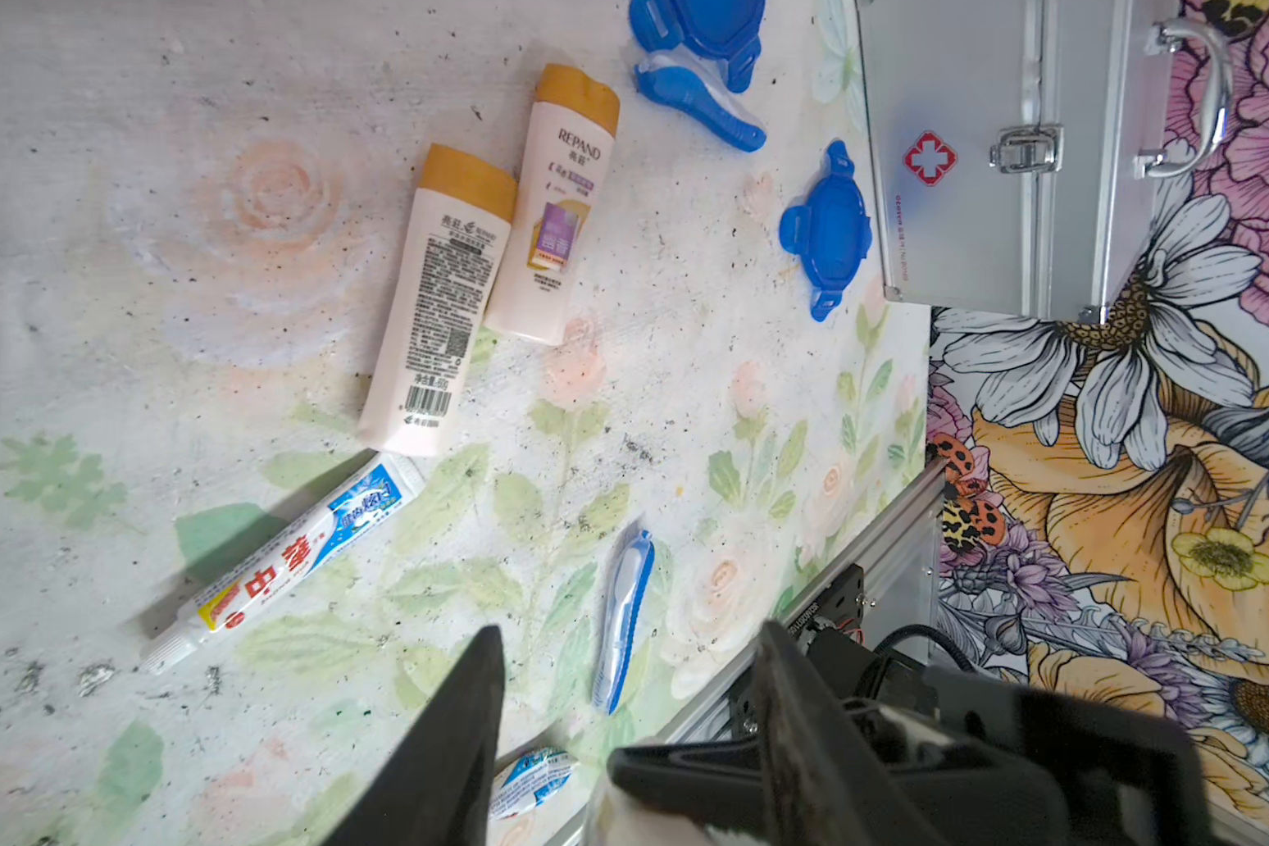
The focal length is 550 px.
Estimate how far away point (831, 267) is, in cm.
43.8
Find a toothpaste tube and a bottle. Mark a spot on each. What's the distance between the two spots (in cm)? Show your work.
Toothpaste tube: at (370, 497), depth ≈ 23.5 cm
Bottle: at (572, 128), depth ≈ 25.4 cm
Offset across the image ≈ 17.6 cm
Depth offset = 25.4 - 23.5 = 1.9 cm
Total distance = √(offset across the image² + depth offset²) = √(17.6² + 1.9²) = 17.7 cm
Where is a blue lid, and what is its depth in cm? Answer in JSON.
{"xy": [703, 8], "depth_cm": 31.2}
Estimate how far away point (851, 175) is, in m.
0.44
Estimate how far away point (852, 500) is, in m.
0.55
